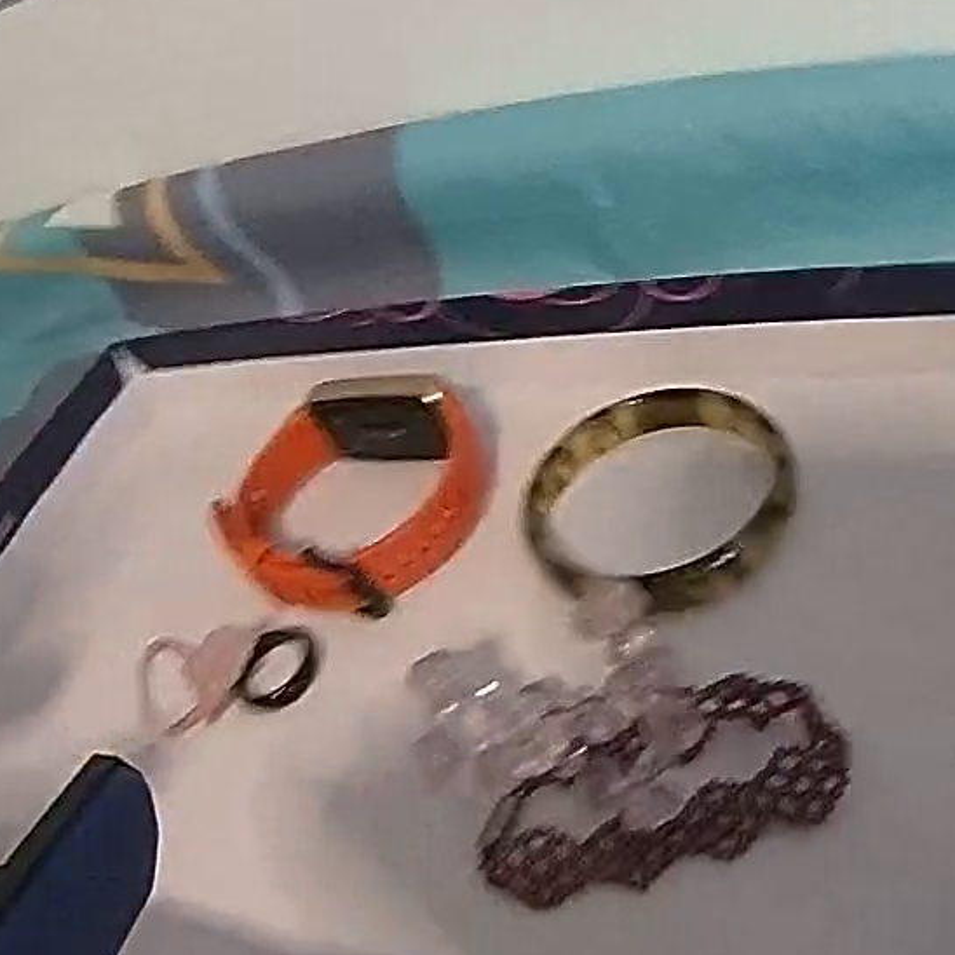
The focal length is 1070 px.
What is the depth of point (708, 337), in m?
0.256
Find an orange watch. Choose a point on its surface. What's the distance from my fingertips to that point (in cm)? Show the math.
Where the fingertips would meet: at (590, 760), depth ~ 12.9 cm
Orange watch: at (403, 415), depth ~ 26.6 cm
Ahead = object depth - fingertip depth = 26.6 - 12.9 = 13.7 cm
Right of the fingertips ~ -4.6 cm
Down from the fingertips ~ -4.9 cm
Total distance = sqrt(ahead**2 + right**2 + down**2) = sqrt(13.7**2 + (-4.6)**2 + (-4.9)**2) = 15.3 cm
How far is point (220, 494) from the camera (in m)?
0.298
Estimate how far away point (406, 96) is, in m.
0.346
